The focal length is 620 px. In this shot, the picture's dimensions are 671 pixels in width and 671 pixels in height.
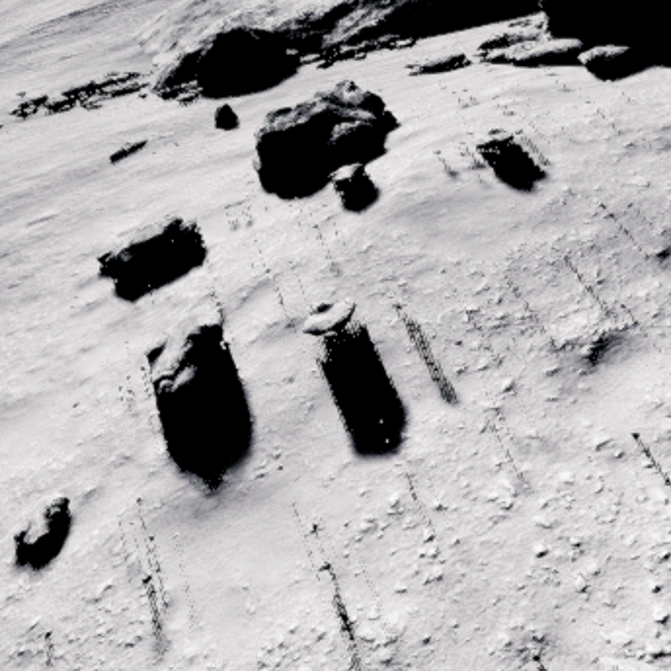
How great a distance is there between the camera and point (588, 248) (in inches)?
240

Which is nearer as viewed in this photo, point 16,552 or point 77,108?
point 16,552

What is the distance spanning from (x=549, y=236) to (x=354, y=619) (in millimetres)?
4172

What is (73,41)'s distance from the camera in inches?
1549

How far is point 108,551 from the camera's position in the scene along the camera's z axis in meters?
5.48

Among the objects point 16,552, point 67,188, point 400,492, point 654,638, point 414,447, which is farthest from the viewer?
point 67,188

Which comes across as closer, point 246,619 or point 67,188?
point 246,619

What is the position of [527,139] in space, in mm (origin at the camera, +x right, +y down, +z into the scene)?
(2651, -2714, 8144)

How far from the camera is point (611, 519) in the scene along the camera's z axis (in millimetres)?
3887

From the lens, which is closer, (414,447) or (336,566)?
(336,566)

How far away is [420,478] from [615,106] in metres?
6.67

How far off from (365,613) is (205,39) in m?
24.8

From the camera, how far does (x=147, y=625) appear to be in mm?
4803

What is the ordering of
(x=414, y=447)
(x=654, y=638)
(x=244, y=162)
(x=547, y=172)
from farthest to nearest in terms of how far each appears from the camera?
1. (x=244, y=162)
2. (x=547, y=172)
3. (x=414, y=447)
4. (x=654, y=638)

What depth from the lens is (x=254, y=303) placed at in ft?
24.3

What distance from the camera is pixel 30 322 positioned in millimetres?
10291

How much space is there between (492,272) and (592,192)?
162cm

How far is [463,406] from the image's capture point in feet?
17.1

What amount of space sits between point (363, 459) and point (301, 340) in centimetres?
169

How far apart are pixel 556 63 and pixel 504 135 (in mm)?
5128

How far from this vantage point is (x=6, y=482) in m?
7.04

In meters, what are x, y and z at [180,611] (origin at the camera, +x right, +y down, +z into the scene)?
(-1.06, 1.89, 4.77)

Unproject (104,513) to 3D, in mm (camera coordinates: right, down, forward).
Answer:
(-1992, 1501, 5862)
